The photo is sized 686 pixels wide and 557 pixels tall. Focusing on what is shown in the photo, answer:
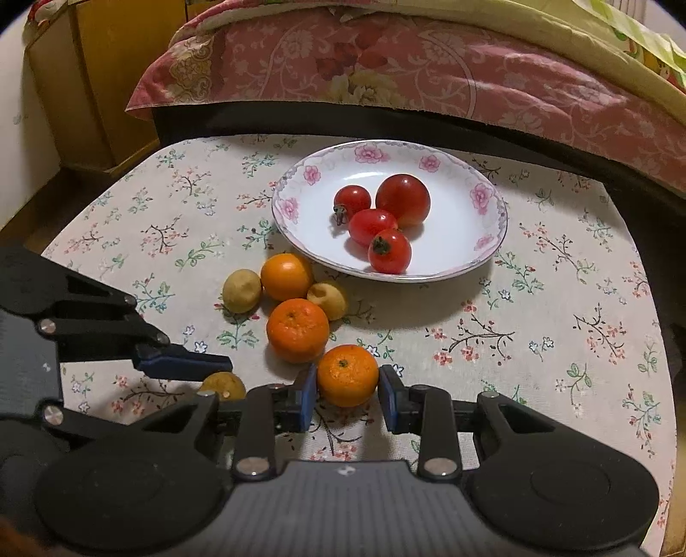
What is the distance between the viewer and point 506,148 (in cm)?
27.9

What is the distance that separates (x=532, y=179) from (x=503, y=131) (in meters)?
0.06

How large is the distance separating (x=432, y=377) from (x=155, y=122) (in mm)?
533

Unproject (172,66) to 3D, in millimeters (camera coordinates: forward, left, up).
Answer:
(316, 250, 334)

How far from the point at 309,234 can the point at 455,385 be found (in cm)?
15.0

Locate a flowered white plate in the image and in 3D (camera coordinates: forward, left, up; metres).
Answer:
(493, 206), at (0.233, -0.119, 0.075)

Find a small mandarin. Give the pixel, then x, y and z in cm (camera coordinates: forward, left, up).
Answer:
(347, 374), at (14.1, -0.1, -3.4)

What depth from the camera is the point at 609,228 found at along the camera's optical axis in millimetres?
260

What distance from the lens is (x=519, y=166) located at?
285 millimetres

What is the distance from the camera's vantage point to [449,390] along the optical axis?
17.4cm

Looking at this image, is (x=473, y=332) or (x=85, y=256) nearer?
(x=473, y=332)

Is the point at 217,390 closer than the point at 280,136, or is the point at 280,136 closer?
the point at 217,390

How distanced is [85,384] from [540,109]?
1.521 feet

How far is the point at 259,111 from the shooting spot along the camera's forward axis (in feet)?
1.15

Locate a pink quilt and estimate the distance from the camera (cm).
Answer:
[407, 73], 26.7 cm

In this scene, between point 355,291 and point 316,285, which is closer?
point 316,285

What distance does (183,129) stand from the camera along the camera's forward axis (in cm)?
39.3

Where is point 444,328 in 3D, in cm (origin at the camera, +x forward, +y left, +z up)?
(20.1, -6.4, -1.9)

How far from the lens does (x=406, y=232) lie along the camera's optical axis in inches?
9.71

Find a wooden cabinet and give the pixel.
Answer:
(103, 86)

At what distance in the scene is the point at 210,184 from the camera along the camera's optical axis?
0.31m
